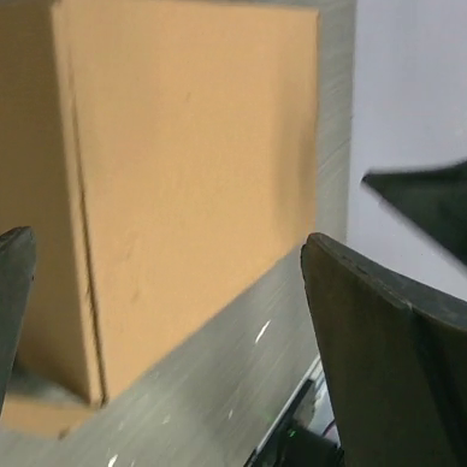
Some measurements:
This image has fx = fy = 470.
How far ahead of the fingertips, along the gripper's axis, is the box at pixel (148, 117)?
Roughly 8.0 cm ahead of the tips.
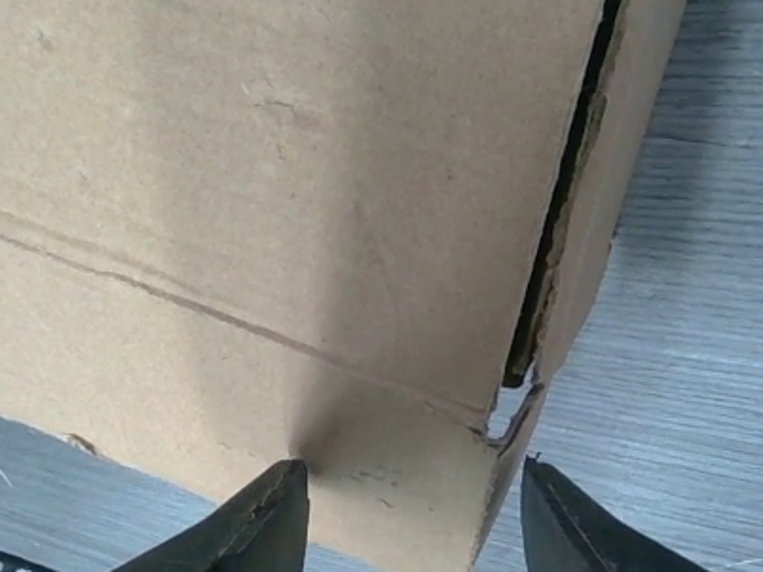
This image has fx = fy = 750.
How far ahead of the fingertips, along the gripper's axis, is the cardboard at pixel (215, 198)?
Roughly 2.3 cm ahead of the tips.
